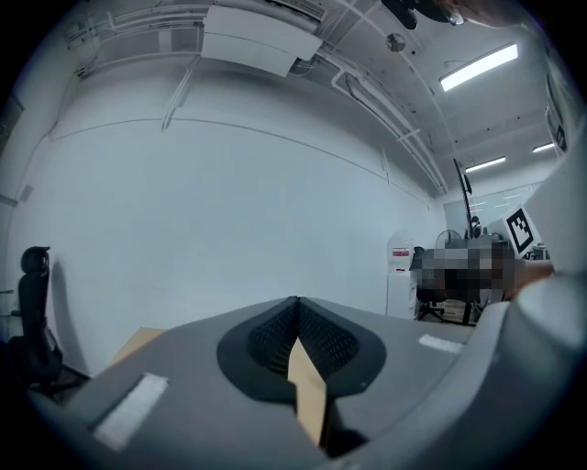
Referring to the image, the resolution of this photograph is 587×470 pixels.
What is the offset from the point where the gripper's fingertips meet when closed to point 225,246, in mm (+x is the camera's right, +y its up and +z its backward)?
(-405, -26, -631)

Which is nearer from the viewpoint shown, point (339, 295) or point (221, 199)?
point (221, 199)

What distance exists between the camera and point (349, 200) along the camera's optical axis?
1265mm

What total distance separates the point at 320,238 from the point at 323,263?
199mm

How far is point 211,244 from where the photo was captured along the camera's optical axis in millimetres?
706

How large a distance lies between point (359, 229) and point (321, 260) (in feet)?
1.820

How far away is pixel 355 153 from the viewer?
144.1 cm

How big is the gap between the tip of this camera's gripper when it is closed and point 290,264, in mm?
818

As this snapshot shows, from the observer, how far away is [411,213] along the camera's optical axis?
6.818 feet

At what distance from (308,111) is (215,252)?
63.02 inches

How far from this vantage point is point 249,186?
84.3cm

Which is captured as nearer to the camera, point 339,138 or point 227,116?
point 227,116

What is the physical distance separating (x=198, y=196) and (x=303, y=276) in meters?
0.841

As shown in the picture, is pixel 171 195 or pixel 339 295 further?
pixel 339 295

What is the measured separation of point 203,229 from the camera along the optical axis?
2.279 ft

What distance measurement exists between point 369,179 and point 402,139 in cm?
97.3

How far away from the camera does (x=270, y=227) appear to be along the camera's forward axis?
877mm

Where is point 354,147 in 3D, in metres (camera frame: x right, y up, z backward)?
(0.728, 1.042, -1.459)

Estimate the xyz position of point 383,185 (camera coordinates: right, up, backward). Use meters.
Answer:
(1.217, 0.640, -1.653)

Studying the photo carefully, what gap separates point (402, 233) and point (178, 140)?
7.444 ft

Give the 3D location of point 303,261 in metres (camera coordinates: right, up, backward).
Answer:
(0.059, -0.201, -0.958)

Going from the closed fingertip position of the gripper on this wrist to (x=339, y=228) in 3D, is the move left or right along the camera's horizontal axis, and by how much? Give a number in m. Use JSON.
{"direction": "right", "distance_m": 0.379}

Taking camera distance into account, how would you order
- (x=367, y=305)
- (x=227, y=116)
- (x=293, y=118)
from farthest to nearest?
(x=367, y=305), (x=293, y=118), (x=227, y=116)

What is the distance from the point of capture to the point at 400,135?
143.0cm

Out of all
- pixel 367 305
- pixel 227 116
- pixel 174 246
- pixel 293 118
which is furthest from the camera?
pixel 367 305

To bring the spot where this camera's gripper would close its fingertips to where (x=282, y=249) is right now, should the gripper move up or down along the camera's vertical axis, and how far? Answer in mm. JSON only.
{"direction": "down", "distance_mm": 55}

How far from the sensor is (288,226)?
0.938 meters
